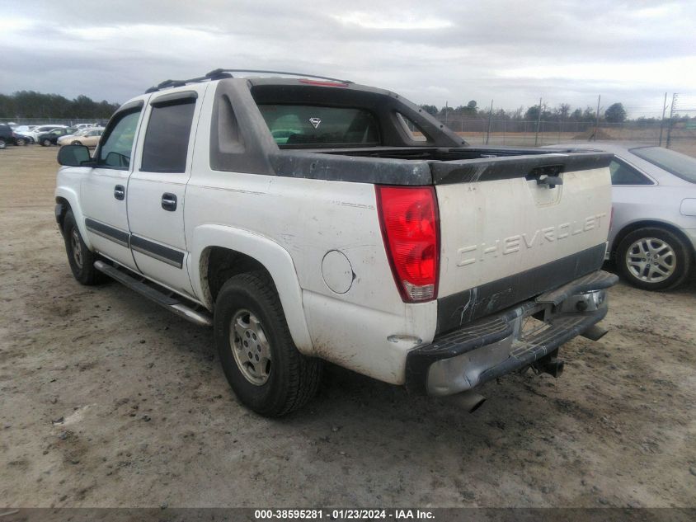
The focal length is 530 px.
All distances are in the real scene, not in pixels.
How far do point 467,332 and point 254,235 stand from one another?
1.21m

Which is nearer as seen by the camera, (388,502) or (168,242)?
(388,502)

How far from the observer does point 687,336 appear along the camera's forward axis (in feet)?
14.2

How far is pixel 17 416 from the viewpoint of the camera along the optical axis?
3.16 m

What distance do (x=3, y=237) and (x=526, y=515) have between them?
855 cm

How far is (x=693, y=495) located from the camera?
8.20 feet

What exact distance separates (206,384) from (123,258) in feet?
5.11

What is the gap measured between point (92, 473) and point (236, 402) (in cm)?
92

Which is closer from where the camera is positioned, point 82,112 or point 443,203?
point 443,203

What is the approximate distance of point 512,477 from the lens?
8.57 ft

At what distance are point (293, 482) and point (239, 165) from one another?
1705 millimetres

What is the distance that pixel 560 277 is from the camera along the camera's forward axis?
3.03m

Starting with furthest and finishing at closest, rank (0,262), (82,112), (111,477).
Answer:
(82,112) → (0,262) → (111,477)

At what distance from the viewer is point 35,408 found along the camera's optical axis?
3.26 m

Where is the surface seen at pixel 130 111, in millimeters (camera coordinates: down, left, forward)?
(-1259, 1832, 4455)

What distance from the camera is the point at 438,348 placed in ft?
7.39

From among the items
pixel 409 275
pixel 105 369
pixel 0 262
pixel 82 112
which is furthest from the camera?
pixel 82 112

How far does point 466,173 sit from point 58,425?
106 inches

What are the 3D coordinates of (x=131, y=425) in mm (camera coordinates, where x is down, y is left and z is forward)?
(959, 1258, 3071)

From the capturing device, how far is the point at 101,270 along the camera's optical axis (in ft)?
16.1

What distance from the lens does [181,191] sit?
11.1 ft

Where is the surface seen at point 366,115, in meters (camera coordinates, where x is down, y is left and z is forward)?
(-1.18, -0.15, 4.25)
